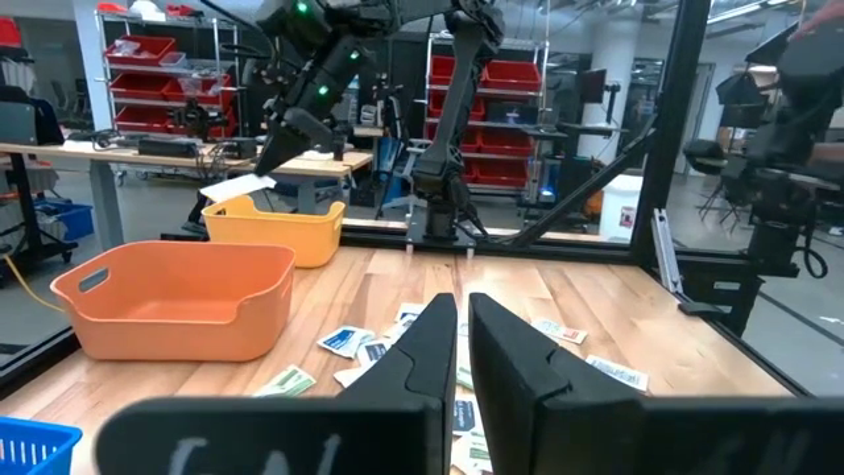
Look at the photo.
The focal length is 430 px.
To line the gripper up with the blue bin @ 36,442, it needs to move 9.6 inches left.
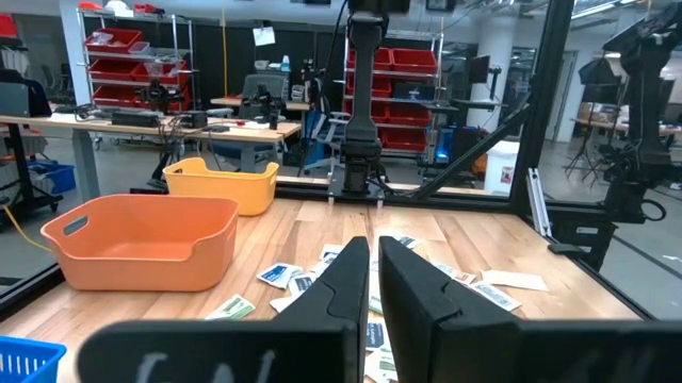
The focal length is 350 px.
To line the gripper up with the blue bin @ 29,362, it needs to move 9.6 inches left.
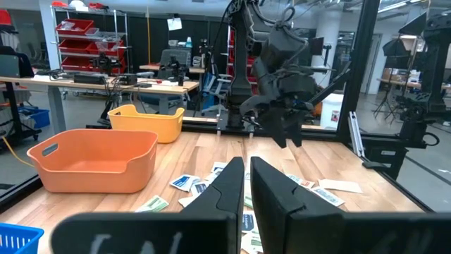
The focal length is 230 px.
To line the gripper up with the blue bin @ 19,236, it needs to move 9.6 inches left.
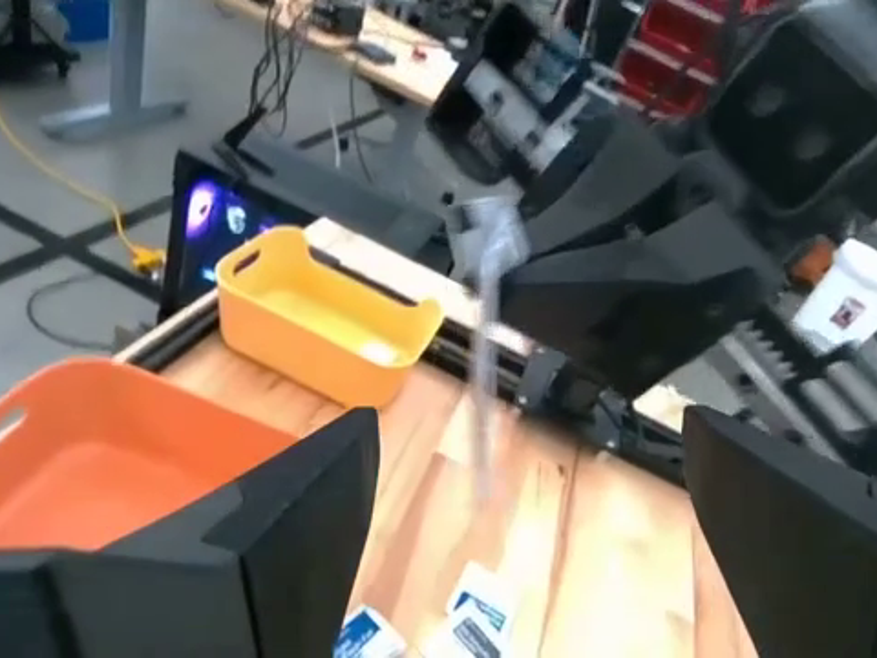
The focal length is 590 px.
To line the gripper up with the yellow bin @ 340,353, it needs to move 5.4 inches left.
